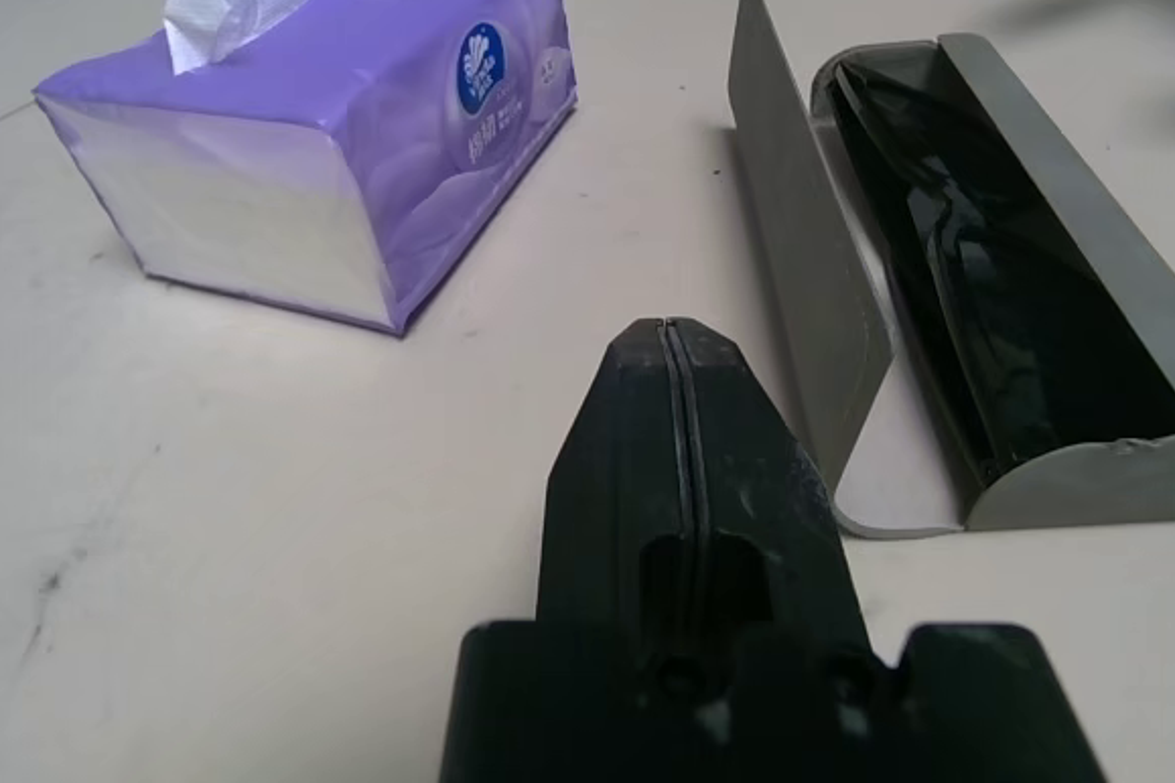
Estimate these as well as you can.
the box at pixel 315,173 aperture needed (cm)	8.3
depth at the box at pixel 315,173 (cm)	17.8
